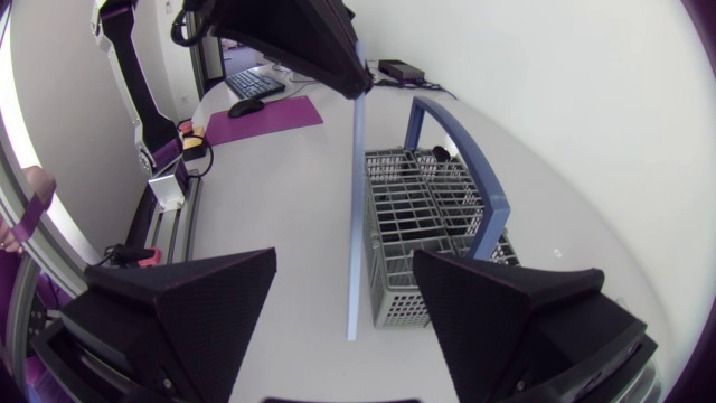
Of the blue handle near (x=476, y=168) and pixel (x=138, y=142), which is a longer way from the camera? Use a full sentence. Given the blue handle near (x=476, y=168) and pixel (x=138, y=142), the farther one from the lens is pixel (x=138, y=142).
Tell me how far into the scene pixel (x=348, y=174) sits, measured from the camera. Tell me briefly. Pixel (x=348, y=174) has a depth from the camera of 20.4in.
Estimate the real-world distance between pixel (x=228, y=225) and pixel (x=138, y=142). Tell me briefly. The estimated distance from pixel (x=138, y=142) to pixel (x=228, y=225) is 8.5in.
